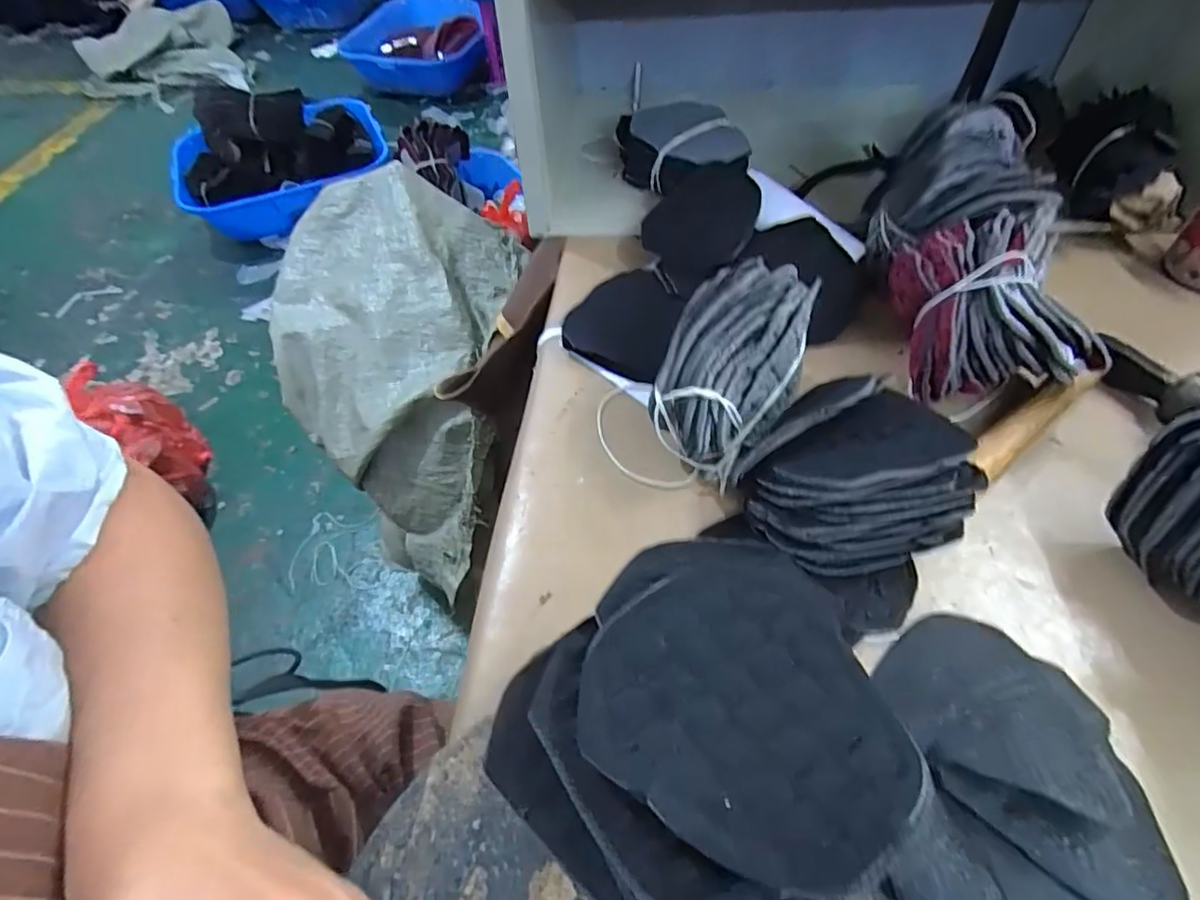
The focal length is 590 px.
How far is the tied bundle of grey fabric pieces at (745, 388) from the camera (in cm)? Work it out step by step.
Endpoints: (790, 265), (707, 480)
Actual size: about 14.2 cm
Apparent size = sqrt((790 - 707)^2 + (480 - 265)^2) = 230 px
Distance from the camera = focal length * actual size / apparent size = 590 * 14.2 / 230 = 36.4 cm
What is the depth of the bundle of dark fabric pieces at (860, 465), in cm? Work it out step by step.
Endpoints: (735, 479), (987, 479)
Actual size: about 13.9 cm
Apparent size = 987 - 735 = 252 px
Distance from the camera = focal length * actual size / apparent size = 590 * 13.9 / 252 = 32.5 cm
